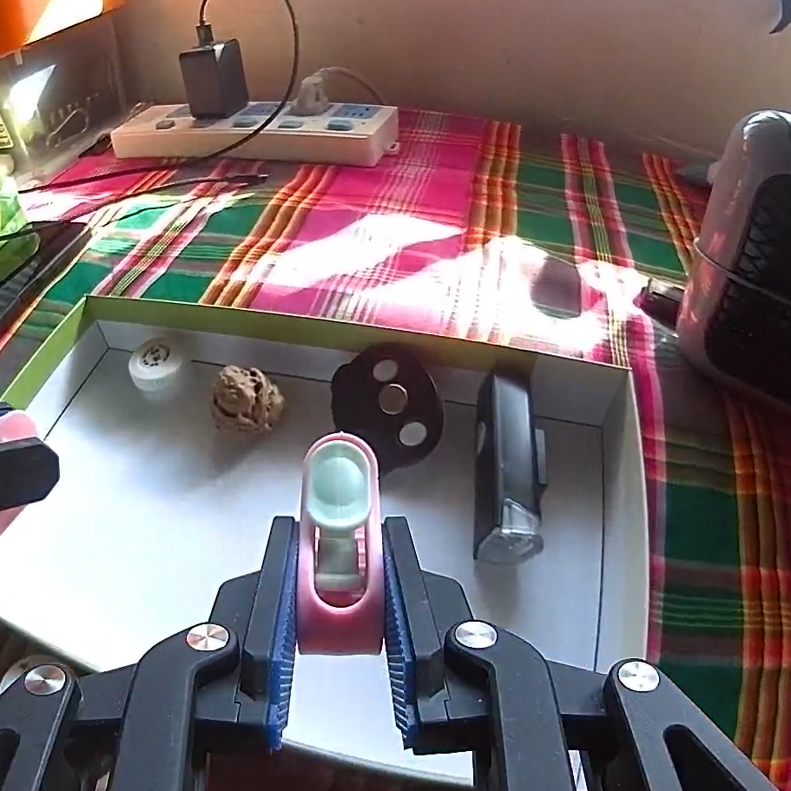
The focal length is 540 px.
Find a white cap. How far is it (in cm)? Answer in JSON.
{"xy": [155, 367], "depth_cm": 21.8}
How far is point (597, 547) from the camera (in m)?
0.169
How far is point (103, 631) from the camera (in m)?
0.163
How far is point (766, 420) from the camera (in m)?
0.195
